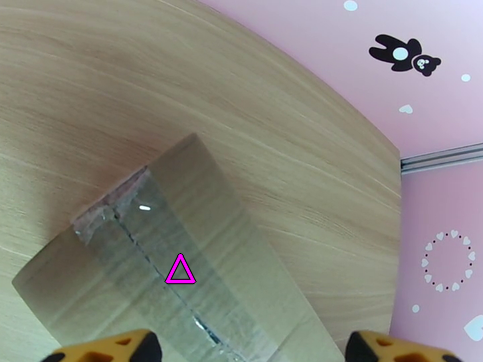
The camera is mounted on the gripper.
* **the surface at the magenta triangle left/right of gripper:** Left.
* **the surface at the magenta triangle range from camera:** 14 centimetres.
